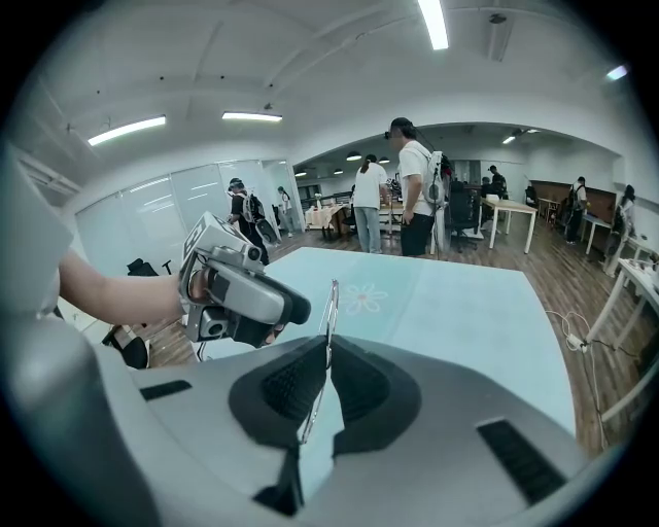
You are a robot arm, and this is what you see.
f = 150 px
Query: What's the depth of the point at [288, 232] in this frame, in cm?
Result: 445.7 centimetres
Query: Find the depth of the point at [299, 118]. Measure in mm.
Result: 3208 millimetres
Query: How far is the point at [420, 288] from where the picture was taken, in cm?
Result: 45.7 centimetres
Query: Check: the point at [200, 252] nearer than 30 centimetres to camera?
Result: Yep
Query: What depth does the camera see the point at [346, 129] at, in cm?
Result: 279.2 centimetres
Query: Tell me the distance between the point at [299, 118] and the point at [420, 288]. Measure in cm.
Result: 485.2 centimetres
